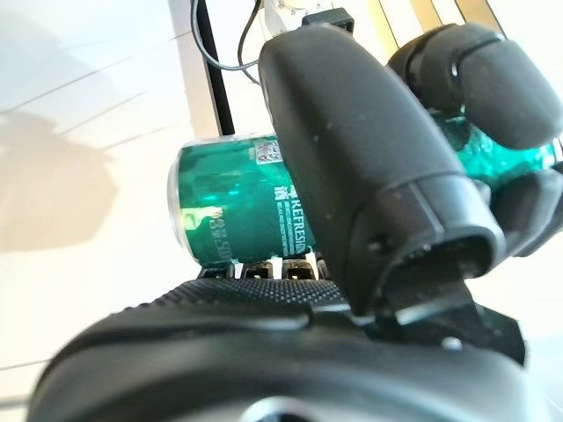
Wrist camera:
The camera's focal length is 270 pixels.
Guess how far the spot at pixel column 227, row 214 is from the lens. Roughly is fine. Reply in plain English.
Depth: 10 centimetres.
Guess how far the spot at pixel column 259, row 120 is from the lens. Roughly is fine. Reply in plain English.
Depth: 35 centimetres.
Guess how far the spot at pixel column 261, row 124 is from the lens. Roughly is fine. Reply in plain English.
Depth: 35 centimetres.
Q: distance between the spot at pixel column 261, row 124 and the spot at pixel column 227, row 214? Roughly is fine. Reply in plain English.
Just about 27 centimetres.
